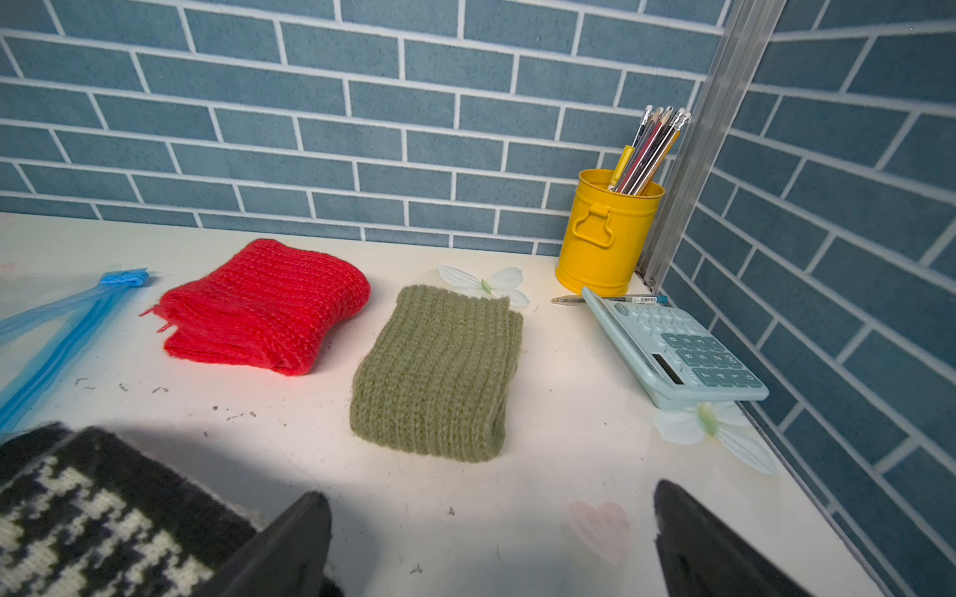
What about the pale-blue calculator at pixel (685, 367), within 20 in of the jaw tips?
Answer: Yes.
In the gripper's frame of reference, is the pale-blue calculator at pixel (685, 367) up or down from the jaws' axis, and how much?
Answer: 8.6 cm down.
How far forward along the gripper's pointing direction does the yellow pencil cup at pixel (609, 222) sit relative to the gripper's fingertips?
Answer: 29.4 cm.
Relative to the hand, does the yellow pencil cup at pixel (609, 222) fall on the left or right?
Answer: Right.
